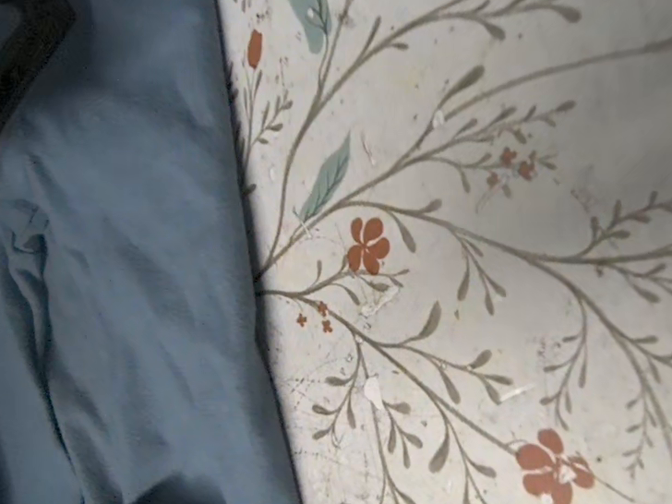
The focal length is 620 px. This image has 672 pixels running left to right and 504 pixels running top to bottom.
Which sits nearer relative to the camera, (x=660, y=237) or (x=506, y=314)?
(x=660, y=237)

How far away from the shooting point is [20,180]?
0.930 ft

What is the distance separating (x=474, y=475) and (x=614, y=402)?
45 mm

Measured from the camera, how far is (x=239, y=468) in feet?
0.68

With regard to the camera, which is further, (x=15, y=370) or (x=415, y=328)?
(x=15, y=370)

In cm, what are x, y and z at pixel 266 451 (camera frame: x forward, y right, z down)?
(20.1, -2.1, 6.0)

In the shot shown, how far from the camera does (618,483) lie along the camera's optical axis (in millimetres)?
127

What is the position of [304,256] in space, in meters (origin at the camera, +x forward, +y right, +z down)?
(0.195, -0.008, 0.002)

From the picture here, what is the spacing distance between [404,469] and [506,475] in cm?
3.4

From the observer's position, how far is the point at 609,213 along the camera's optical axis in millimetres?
128

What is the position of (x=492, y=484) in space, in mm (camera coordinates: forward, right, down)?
(150, 40, 56)

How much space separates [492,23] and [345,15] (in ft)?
0.15

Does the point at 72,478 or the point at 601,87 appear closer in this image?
the point at 601,87

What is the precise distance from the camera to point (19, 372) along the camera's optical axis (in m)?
0.32

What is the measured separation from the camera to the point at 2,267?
0.32m

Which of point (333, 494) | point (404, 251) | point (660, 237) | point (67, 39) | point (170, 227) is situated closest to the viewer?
point (660, 237)

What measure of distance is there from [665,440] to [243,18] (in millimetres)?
165

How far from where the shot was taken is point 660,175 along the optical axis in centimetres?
12.0

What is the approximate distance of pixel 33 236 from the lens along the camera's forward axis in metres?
0.30

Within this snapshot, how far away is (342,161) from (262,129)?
0.112 feet

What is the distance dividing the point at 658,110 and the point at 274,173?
0.380 ft

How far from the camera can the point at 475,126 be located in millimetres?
151

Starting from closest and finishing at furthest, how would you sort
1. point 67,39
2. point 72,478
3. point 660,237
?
point 660,237
point 67,39
point 72,478
